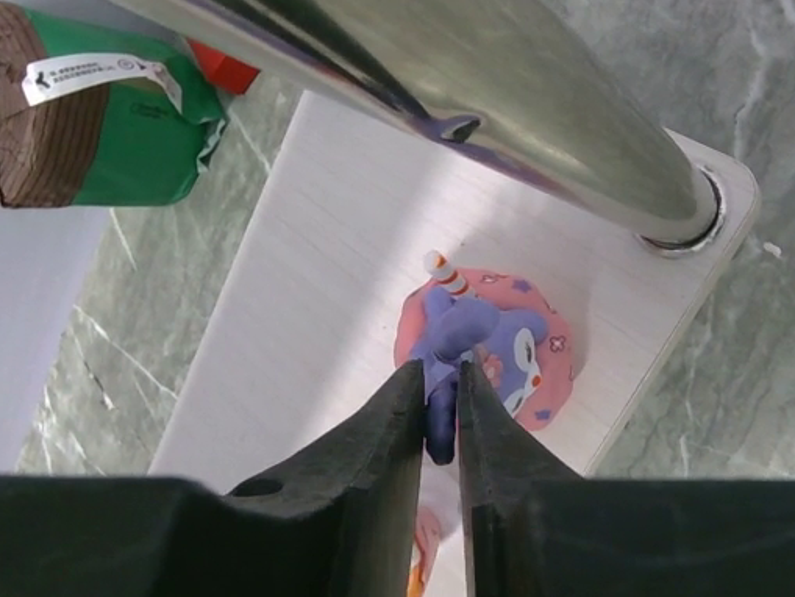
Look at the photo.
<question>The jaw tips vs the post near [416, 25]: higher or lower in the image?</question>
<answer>In the image, the jaw tips appear lower than the post near [416, 25].</answer>
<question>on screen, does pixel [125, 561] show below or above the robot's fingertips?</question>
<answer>In the picture, pixel [125, 561] is below the robot's fingertips.</answer>
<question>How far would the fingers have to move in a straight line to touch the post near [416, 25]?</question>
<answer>Around 9.7 centimetres to the post near [416, 25].</answer>
